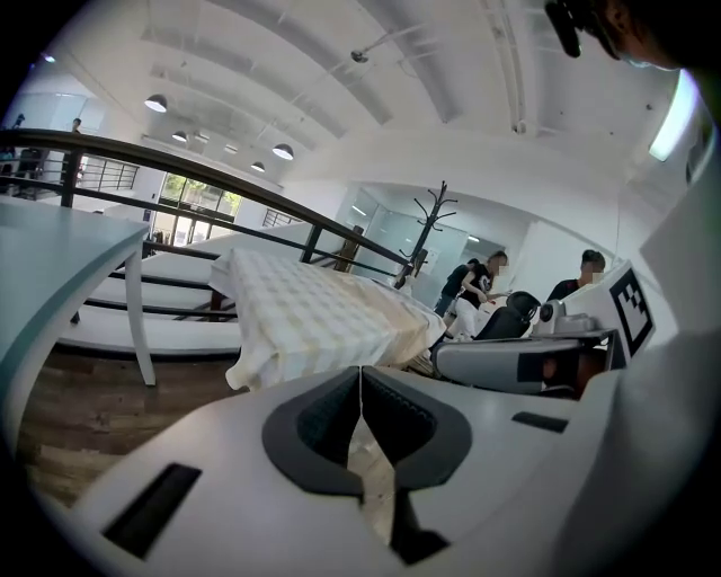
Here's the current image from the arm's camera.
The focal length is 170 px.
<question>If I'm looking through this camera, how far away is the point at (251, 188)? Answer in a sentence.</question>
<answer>The depth is 2 feet.</answer>
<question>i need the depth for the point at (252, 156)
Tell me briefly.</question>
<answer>Somewhere near 14 feet.</answer>
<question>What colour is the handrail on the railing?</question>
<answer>Black</answer>
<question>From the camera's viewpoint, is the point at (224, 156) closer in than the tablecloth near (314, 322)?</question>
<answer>no</answer>
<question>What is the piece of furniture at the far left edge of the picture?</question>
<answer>A white table</answer>
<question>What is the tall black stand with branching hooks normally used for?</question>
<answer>It is normally used for hanging up coats, hats and bags.</answer>
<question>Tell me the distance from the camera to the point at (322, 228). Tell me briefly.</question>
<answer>Approximately 3 feet.</answer>
